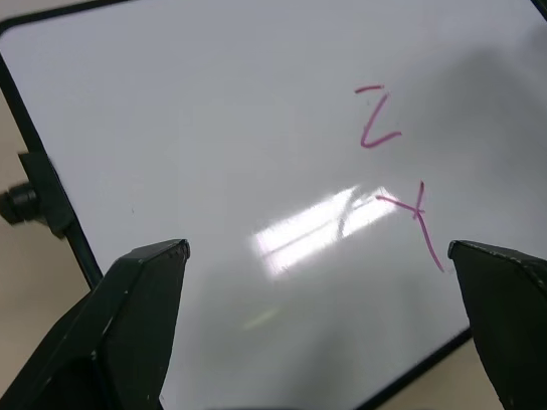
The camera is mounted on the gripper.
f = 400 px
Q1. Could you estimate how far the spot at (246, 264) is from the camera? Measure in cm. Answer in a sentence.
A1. The distance from the camera to the spot at (246, 264) is 14.7 cm.

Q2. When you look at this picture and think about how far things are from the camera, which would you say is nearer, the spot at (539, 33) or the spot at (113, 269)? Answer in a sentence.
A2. Between the spot at (539, 33) and the spot at (113, 269), the one more in the foreground is the spot at (113, 269).

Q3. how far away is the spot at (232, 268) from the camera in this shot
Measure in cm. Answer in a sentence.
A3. The camera is separated from the spot at (232, 268) by 14.6 cm.

